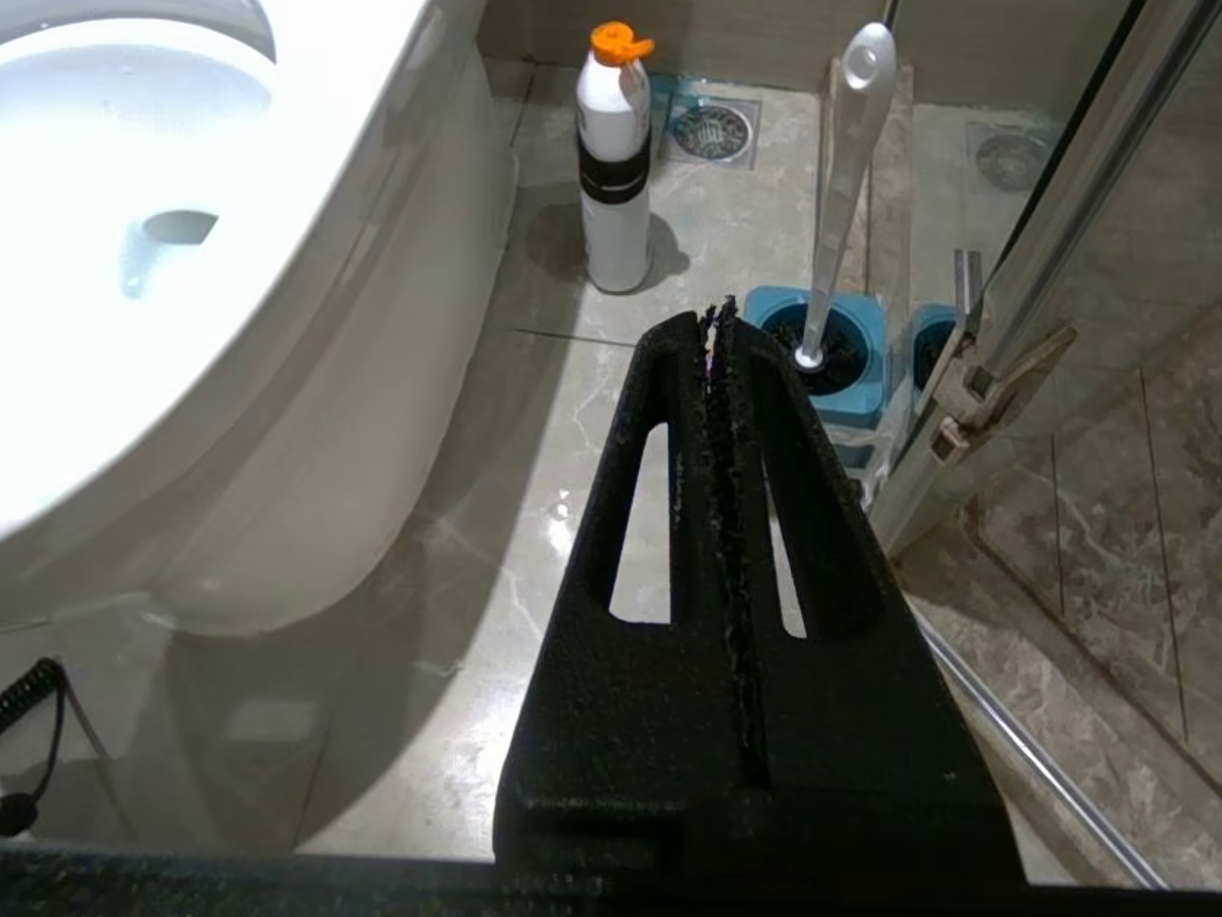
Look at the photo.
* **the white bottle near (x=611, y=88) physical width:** 5.7 centimetres
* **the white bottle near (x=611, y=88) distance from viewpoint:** 70.3 centimetres
